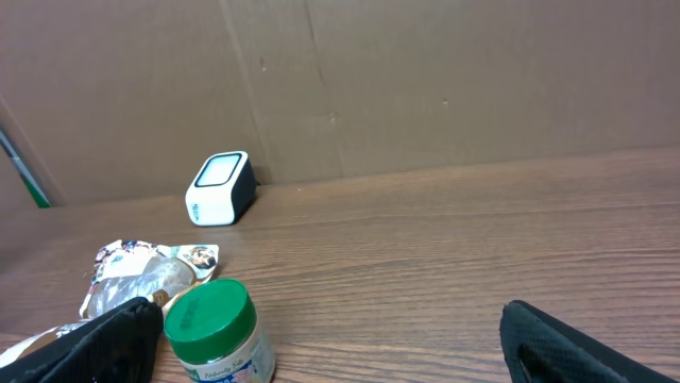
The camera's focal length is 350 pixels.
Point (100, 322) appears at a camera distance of 75mm.
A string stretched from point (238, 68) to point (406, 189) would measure 365mm.
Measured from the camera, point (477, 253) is 388mm away.
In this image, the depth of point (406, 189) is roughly 560mm.
